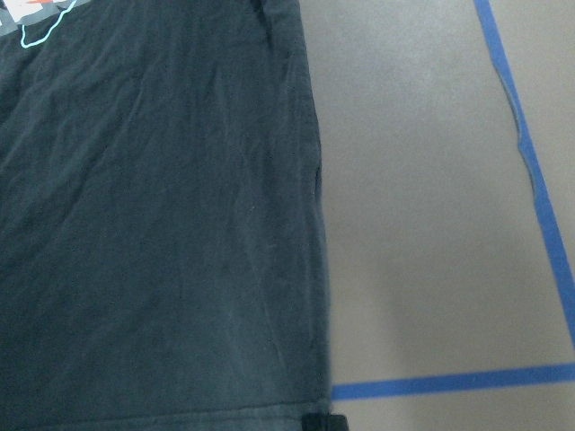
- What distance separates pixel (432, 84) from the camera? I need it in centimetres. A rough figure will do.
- 30 centimetres, roughly.
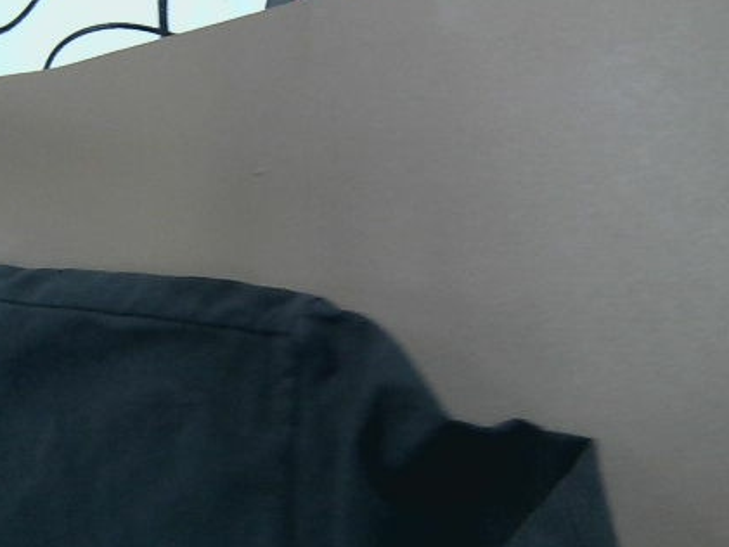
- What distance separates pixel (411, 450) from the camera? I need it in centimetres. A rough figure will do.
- 24 centimetres, roughly.
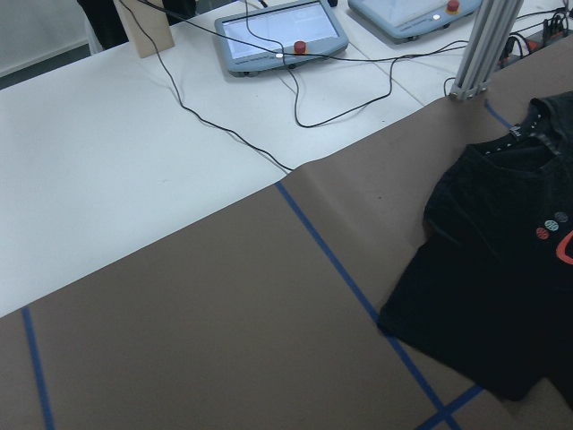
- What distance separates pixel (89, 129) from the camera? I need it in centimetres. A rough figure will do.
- 91 centimetres, roughly.
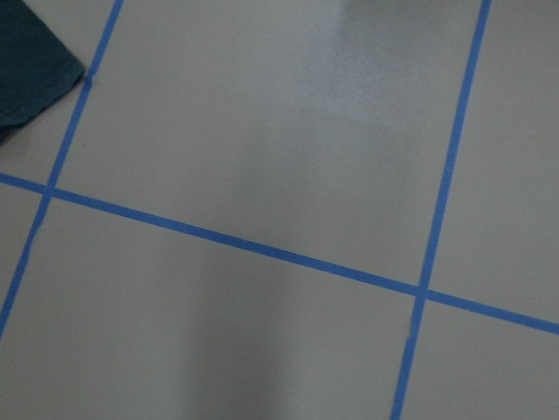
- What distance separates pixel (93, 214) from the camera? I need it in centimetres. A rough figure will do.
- 43 centimetres, roughly.
